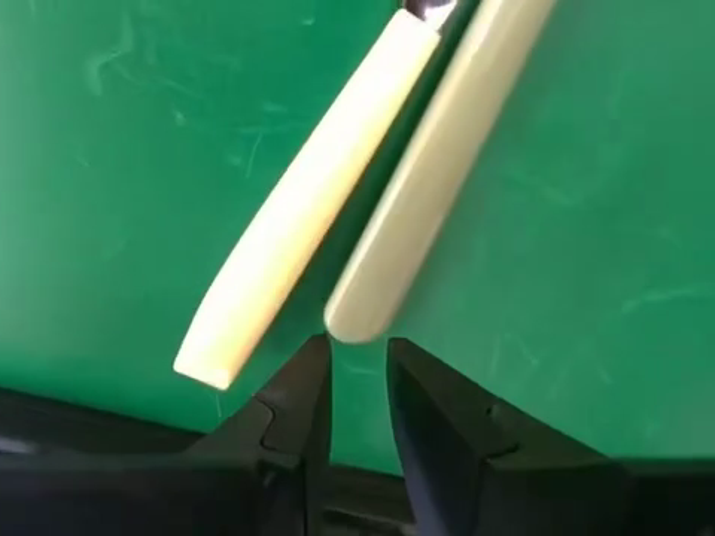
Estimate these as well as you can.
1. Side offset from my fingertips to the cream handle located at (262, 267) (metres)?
Left by 0.024 metres
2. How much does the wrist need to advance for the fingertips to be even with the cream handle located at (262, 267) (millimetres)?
About 22 millimetres
